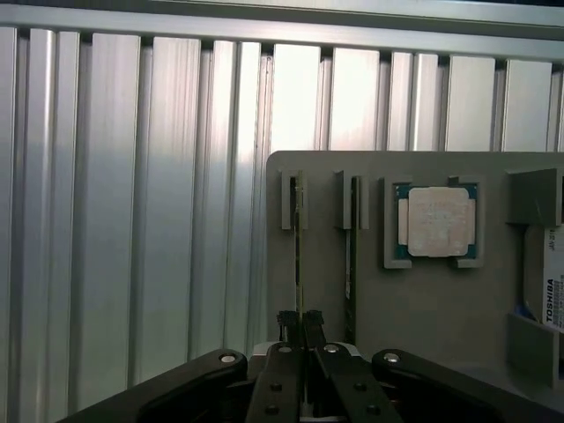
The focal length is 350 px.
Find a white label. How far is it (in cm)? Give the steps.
Pixel: (552, 286)
Edges: (552, 229), (552, 327)
Span in pixels = 327 − 229 = 98 px
True span ≈ 5.7 cm
Distance = focal length × true span / span in pixels = 350 × 5.7 / 98 = 20.4 cm
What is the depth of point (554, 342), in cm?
19.5
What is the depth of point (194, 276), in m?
0.232
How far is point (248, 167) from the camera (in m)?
0.232
